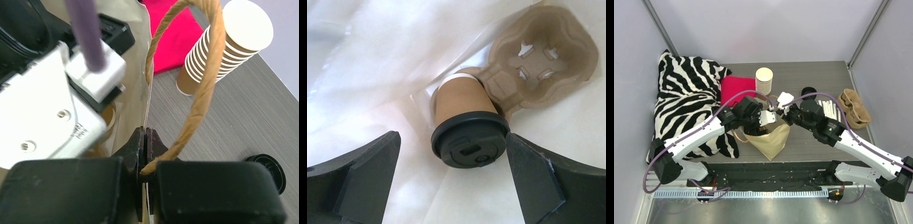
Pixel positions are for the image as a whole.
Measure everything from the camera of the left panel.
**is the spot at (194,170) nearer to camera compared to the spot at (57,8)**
yes

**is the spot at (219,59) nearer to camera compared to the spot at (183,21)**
yes

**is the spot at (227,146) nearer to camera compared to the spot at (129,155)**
no

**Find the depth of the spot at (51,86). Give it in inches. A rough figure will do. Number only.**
4

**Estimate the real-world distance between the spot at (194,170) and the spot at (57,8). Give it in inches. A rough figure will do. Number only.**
9

